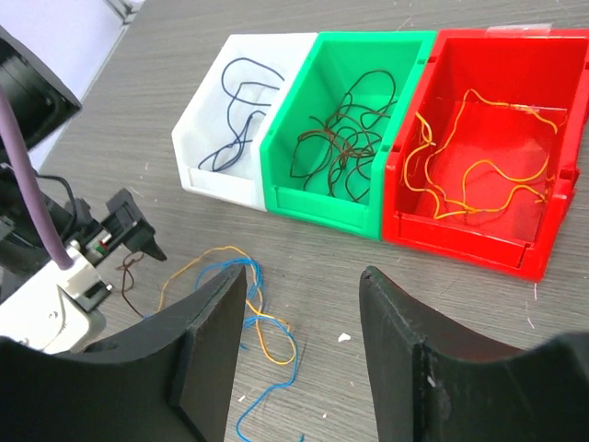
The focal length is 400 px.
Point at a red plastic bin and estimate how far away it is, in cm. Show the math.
Pixel: (533, 73)
Edges: (459, 258), (520, 31)
Apparent size = √((520 − 459)² + (258 − 31)²) = 235 px
Physical size ≈ 18.2 cm
Depth = focal length × physical size / apparent size = 400 × 18.2 / 235 = 31.0 cm
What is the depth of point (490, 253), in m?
0.286
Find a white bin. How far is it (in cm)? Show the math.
Pixel: (279, 51)
Edges: (211, 196), (259, 34)
Apparent size = √((259 − 211)² + (196 − 34)²) = 169 px
Physical size ≈ 18.6 cm
Depth = focal length × physical size / apparent size = 400 × 18.6 / 169 = 44.0 cm
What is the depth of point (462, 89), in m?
0.367
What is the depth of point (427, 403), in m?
0.066
